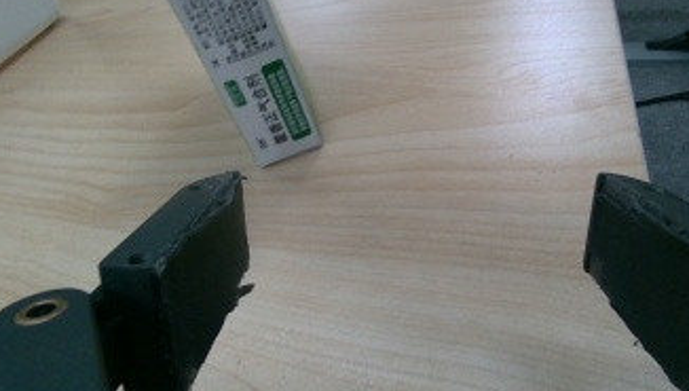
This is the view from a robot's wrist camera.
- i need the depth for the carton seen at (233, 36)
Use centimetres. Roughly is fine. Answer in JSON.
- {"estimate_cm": 15}
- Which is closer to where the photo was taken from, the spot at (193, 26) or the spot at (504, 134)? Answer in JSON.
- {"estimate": "spot at (193, 26)"}
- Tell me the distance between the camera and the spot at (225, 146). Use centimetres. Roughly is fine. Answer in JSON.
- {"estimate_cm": 21}
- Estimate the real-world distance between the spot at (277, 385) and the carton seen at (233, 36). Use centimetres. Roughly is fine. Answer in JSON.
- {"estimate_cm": 11}
